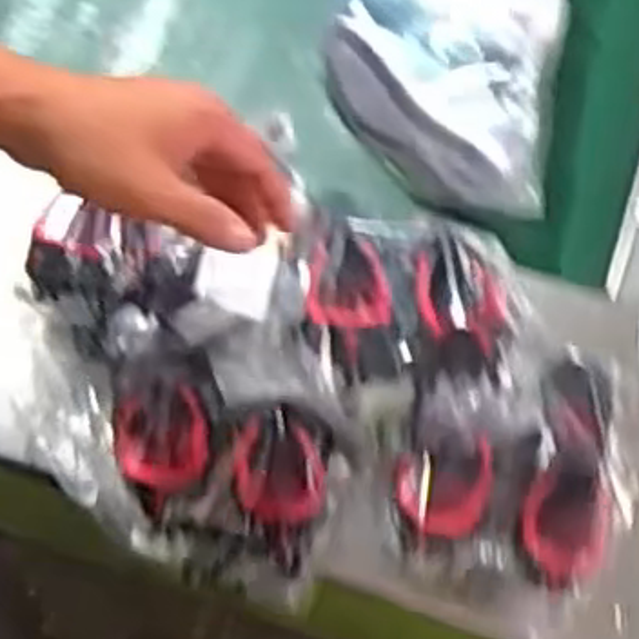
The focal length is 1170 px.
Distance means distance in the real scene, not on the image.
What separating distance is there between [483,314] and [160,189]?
22.8 centimetres

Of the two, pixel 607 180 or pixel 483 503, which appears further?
pixel 607 180

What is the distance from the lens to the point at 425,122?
83.8 cm

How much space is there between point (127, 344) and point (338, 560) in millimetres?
190

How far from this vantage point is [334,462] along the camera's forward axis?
720mm

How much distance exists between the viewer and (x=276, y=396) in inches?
28.36

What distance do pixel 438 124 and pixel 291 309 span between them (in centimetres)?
20.4

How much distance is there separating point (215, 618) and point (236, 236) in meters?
0.921

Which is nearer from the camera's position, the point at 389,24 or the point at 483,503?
the point at 483,503

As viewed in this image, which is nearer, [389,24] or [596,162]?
[389,24]

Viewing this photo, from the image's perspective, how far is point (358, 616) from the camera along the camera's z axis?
54.48 inches

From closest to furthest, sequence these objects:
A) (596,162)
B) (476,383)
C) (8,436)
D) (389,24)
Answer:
(476,383) < (8,436) < (389,24) < (596,162)

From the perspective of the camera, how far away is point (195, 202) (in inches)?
22.33

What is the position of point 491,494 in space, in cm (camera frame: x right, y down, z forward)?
(10.3, 10.5, 70.0)

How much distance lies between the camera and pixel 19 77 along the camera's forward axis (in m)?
0.537

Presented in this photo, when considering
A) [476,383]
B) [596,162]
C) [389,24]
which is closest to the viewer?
[476,383]

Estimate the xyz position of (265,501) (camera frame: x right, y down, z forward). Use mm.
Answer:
(-32, 110, 719)

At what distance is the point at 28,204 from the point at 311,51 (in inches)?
10.62

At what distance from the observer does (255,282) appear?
71.1 cm

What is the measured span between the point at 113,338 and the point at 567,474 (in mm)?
295

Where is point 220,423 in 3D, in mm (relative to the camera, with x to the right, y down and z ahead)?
(-59, 63, 718)

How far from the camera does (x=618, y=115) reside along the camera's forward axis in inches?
40.71

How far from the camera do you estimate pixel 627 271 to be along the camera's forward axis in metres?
0.827
